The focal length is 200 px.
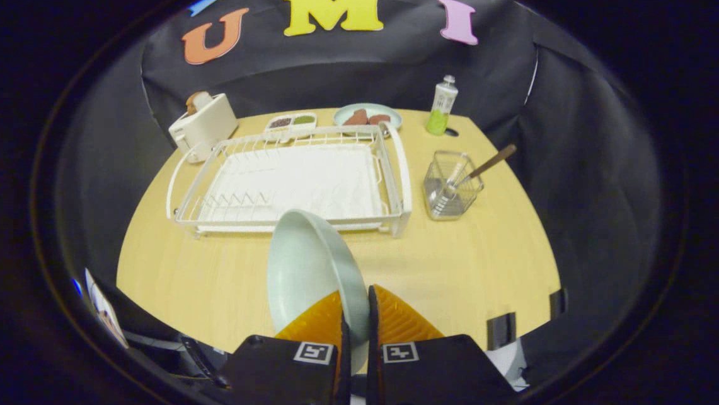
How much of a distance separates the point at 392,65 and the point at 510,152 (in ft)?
2.00

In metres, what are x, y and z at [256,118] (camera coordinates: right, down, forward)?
(-0.401, -0.377, 0.652)

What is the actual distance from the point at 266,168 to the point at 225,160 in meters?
0.16

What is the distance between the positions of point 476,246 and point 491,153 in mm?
392

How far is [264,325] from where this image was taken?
21.8 centimetres

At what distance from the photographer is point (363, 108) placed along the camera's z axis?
2.072 feet

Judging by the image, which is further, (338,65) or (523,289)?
(338,65)

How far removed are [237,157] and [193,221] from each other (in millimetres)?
259

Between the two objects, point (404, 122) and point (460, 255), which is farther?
point (404, 122)

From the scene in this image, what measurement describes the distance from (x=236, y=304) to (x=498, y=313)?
0.43 metres

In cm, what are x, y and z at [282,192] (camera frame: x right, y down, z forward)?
(-15.1, -2.4, 38.0)

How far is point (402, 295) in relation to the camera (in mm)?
263

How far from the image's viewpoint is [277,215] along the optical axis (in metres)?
0.35

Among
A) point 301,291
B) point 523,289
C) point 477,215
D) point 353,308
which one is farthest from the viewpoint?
point 477,215

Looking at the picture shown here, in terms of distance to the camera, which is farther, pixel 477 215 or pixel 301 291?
pixel 477 215

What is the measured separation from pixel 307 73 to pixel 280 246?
71.5 centimetres

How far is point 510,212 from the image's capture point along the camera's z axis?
0.36 metres

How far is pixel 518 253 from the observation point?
292 millimetres

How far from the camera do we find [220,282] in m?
0.26

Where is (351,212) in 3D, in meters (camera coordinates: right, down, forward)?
(-0.013, 0.019, 0.353)

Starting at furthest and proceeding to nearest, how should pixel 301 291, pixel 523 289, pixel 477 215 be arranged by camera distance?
pixel 477 215
pixel 523 289
pixel 301 291

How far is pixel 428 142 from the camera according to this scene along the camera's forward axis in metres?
0.53

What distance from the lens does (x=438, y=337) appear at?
6.8 cm
